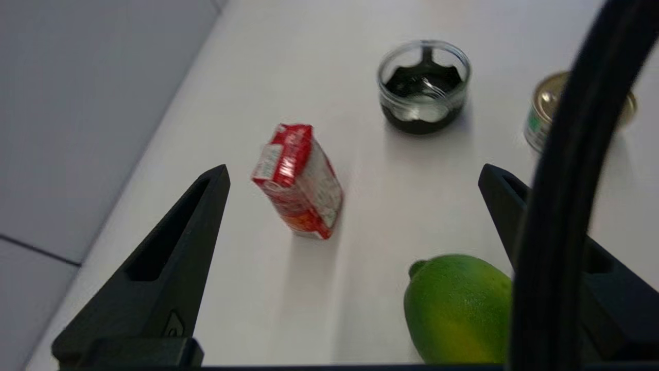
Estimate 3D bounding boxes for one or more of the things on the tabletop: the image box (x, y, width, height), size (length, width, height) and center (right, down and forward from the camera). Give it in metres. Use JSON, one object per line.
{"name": "red juice box", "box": [252, 124, 91, 115], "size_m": [0.053, 0.034, 0.089], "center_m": [-0.017, 0.005, 0.252]}
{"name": "clear glass bowl", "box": [377, 40, 94, 94], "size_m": [0.075, 0.073, 0.051], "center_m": [0.085, -0.082, 0.300]}

